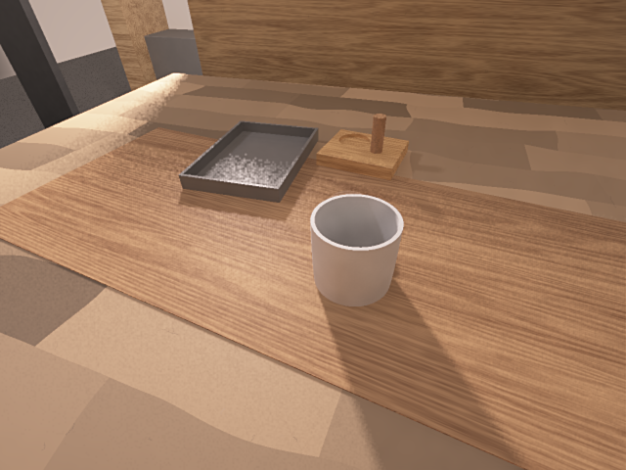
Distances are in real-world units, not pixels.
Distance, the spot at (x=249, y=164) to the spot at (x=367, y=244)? 19 cm.
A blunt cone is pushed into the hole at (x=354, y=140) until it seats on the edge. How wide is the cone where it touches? 4 cm.
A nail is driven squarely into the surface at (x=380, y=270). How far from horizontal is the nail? 1°.
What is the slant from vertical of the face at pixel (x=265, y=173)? 90°.
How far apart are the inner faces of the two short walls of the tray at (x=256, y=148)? 14 cm.
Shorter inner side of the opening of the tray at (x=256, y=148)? 10 cm.
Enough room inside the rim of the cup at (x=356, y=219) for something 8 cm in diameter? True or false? False.
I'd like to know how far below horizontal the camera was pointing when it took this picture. 40°.
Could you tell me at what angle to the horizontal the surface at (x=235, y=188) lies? 89°.
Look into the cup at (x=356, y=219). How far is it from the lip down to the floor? 5 cm.
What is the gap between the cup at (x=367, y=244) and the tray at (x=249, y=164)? 9 cm.
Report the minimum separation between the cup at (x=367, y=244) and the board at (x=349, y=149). 12 cm.
